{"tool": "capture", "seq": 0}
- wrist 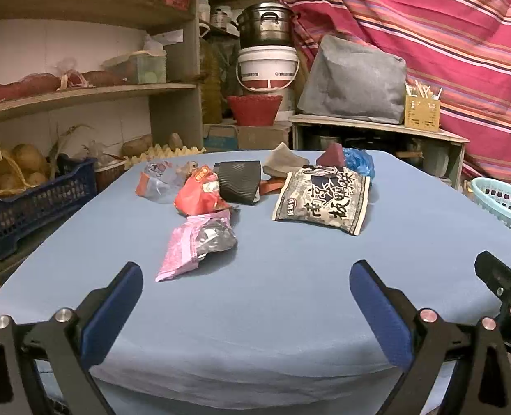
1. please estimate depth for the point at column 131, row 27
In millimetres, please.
751
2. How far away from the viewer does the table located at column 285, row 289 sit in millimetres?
225
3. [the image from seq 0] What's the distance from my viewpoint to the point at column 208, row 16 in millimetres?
1033
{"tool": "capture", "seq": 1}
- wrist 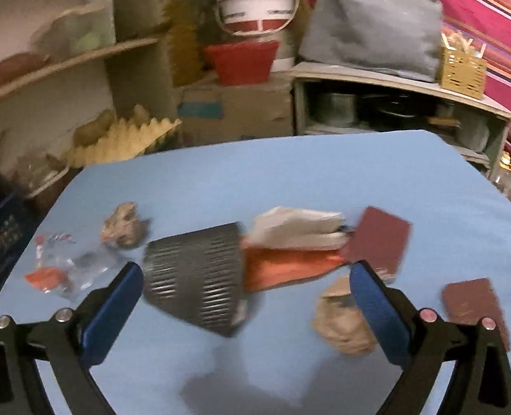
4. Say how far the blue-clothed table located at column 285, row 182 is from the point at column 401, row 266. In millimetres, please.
179
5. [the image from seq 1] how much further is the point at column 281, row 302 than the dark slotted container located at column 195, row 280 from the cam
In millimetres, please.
28
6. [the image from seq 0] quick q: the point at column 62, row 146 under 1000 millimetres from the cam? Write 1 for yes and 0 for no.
1
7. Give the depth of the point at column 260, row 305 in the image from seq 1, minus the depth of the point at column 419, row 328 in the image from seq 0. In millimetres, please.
135
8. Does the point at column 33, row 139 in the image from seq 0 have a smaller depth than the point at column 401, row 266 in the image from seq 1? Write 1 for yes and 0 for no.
0
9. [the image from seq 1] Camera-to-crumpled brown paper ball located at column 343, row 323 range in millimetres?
150
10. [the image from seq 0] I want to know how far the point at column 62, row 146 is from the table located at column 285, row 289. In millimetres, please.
804
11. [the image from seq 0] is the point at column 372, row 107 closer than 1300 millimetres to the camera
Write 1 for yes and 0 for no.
1
